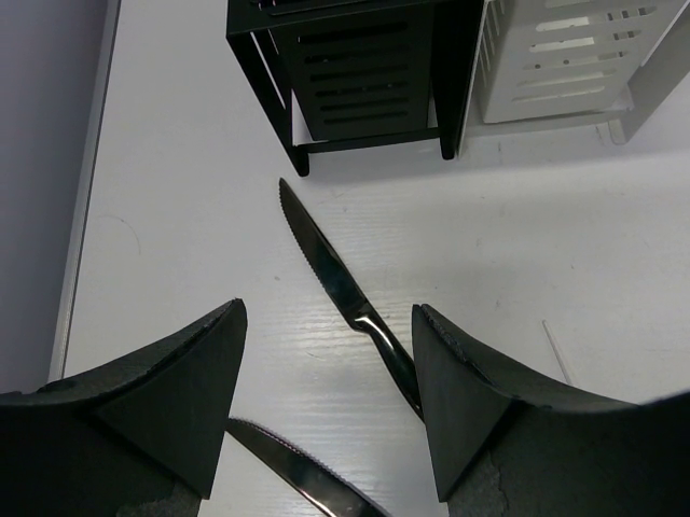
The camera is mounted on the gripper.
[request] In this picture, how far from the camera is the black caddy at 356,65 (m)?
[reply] 0.210
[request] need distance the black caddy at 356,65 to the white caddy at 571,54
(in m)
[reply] 0.107
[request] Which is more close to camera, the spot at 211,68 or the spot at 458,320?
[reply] spot at 458,320
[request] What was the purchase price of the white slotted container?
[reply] The photo does not show what the white slotted container cost, so its price cannot be determined.
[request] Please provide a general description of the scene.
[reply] Two dark, shiny knives with serrated edges lie on a pale surface, one of them partly out of view at the bottom. A black slotted container and a white slotted container stand at the top of the view. The two dark fingers of a gripper enter from the lower left and lower right.
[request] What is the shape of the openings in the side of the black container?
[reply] The openings are long, narrow horizontal slots.
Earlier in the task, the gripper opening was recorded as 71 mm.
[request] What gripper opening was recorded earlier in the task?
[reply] The gripper opening recorded earlier was 71 mm.
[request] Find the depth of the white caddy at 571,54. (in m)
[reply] 0.206
